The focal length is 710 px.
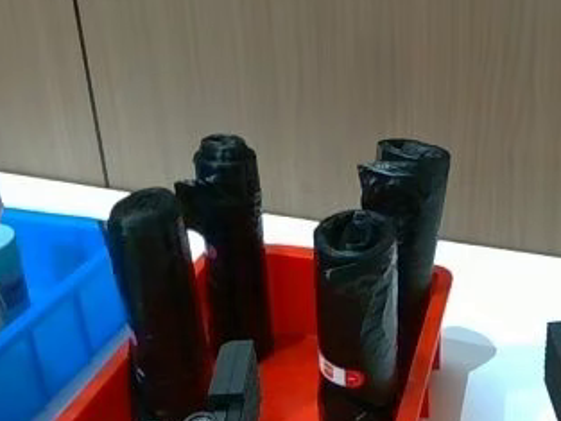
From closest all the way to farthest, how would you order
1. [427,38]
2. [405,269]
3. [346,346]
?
[346,346] → [405,269] → [427,38]

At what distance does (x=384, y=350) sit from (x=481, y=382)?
0.16 m

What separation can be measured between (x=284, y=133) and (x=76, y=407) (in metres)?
0.35

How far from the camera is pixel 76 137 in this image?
79.3 centimetres

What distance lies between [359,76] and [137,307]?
1.037 feet

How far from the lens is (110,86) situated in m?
0.74

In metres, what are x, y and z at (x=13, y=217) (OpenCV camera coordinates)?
(-0.210, 0.004, 0.602)

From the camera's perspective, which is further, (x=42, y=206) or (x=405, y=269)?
(x=42, y=206)

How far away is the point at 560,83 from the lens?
0.54 meters

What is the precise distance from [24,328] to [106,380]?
8.6cm

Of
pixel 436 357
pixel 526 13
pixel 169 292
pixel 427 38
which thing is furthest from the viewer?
pixel 427 38

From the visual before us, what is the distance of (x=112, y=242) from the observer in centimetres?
38.1

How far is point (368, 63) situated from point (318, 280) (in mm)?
318

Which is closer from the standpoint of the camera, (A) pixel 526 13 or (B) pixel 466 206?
(A) pixel 526 13

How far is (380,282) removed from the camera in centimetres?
33.4

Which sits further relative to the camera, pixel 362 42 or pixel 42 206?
pixel 42 206

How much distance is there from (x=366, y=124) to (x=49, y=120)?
0.36 m

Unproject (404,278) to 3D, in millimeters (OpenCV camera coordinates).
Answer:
(77, 42, 441)

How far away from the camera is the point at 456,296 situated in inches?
22.72

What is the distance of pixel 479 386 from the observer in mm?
482

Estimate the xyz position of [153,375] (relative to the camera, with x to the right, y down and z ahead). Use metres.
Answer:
(-0.067, 0.088, 0.408)

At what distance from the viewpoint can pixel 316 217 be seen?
70.7cm

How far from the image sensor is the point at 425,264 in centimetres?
43.9
